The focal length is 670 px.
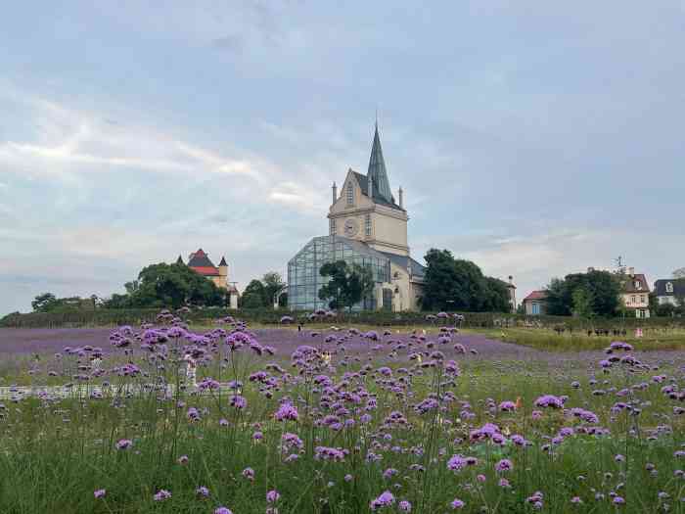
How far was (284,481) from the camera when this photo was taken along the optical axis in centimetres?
438

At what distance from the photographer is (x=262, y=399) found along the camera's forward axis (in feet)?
32.4

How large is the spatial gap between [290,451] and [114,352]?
50.0 feet

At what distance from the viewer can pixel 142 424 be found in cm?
555

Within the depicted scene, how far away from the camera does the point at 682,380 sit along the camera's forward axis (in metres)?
11.2

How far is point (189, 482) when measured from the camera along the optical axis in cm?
462

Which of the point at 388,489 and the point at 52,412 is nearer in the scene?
the point at 388,489

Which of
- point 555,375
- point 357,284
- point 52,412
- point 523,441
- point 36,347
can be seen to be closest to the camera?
point 523,441

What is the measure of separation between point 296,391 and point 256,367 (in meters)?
7.13

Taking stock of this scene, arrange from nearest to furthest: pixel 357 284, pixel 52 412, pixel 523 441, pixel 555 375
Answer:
pixel 523 441
pixel 52 412
pixel 555 375
pixel 357 284

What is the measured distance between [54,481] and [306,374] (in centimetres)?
202

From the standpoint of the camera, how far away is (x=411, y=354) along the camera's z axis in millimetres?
5266

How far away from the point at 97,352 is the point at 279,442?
1985mm

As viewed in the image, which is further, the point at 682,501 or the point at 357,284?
the point at 357,284

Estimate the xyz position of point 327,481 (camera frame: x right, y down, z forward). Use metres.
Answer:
(-0.10, 1.53, 4.54)

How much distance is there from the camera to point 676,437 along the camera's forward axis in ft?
19.0

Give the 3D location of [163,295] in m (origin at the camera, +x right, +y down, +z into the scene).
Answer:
(-20.09, 4.29, 74.94)

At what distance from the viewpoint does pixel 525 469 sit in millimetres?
4688

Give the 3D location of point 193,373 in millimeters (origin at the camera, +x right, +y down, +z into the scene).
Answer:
(-1979, 1545, 8836)

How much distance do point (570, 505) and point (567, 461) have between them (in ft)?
3.48

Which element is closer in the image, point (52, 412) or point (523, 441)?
point (523, 441)

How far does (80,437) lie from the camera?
5309mm

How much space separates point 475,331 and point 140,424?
45135 mm
